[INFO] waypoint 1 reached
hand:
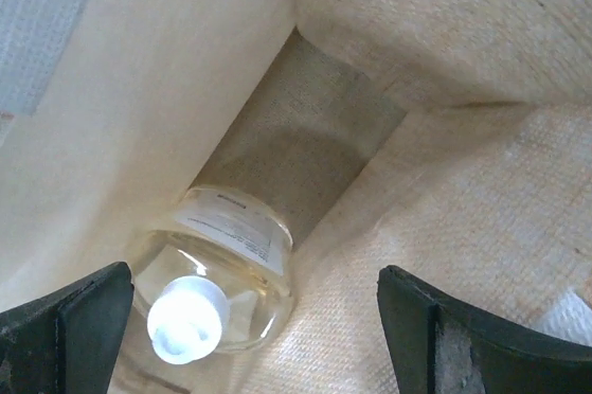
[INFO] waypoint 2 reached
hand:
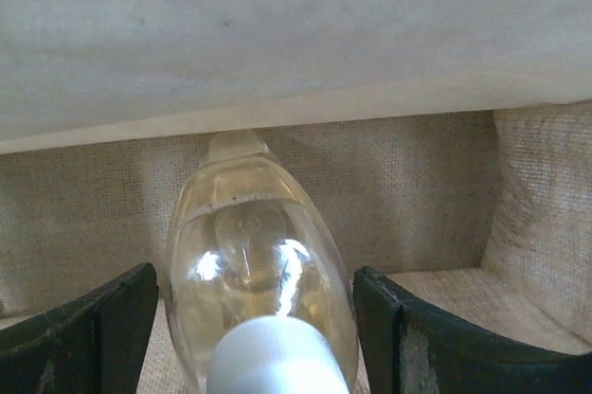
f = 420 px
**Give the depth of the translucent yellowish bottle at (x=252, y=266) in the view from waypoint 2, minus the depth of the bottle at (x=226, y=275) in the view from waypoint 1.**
-68 mm

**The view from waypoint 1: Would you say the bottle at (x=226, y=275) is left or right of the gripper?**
left

